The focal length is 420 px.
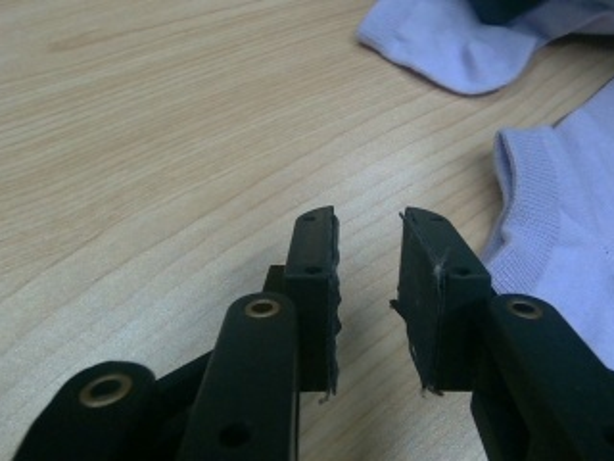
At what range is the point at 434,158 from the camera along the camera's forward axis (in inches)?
6.05

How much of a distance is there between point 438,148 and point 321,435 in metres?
0.11

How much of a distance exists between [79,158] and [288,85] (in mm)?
82

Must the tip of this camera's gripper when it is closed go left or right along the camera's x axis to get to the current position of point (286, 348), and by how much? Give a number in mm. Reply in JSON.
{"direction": "left", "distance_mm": 19}

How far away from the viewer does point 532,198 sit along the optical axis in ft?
0.43

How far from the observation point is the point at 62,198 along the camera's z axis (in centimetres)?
14.1

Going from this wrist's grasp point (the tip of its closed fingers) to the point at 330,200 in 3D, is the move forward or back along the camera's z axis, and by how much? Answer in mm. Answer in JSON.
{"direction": "forward", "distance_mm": 31}

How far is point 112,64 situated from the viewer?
0.563ft

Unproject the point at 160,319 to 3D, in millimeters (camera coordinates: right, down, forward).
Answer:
(-42, 26, 122)

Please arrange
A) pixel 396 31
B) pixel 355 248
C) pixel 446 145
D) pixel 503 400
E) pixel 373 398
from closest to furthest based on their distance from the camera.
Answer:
pixel 503 400
pixel 373 398
pixel 355 248
pixel 446 145
pixel 396 31

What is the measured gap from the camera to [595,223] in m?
0.14

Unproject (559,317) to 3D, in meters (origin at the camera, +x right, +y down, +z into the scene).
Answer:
(0.041, 0.014, 0.065)

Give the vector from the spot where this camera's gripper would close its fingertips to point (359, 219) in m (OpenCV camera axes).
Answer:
(0.002, -0.011, 0.027)

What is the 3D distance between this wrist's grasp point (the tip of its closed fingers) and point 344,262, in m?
0.02

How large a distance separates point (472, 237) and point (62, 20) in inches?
7.52

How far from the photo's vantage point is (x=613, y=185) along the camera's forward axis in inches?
5.72

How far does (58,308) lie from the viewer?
123 millimetres

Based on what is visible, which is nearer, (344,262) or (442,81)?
(344,262)

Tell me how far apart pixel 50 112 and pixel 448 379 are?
162 millimetres

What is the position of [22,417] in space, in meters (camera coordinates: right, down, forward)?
(-0.072, 0.048, 0.109)

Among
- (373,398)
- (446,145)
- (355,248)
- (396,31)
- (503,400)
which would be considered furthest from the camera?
(396,31)

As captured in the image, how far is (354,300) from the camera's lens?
12.7 cm

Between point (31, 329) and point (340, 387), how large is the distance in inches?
3.46

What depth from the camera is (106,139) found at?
0.15 meters

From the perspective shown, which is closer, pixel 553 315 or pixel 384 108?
pixel 553 315

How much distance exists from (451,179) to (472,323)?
0.09m

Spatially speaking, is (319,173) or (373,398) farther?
(319,173)
